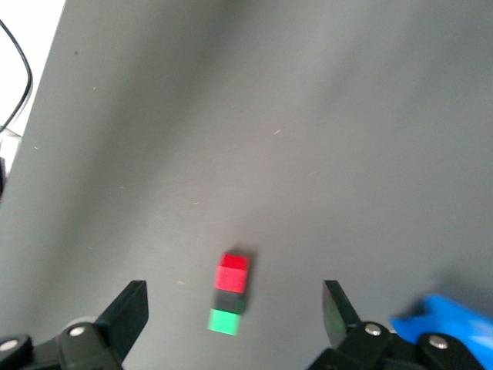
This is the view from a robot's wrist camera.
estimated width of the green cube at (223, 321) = 4cm
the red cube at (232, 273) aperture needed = 4cm
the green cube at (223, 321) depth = 42cm
